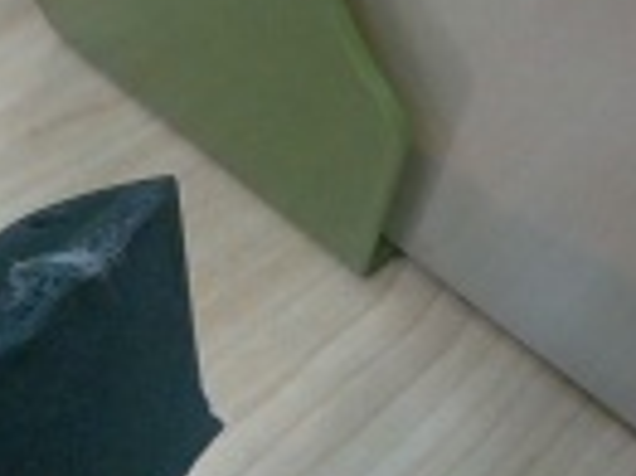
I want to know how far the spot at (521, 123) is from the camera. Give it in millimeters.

139 millimeters

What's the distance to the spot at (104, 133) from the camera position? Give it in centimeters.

26.7 centimeters

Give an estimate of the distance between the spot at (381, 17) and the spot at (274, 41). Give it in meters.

0.028 meters

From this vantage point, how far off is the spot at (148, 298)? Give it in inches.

3.4 inches

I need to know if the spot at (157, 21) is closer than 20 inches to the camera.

yes

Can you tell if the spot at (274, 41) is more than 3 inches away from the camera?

yes

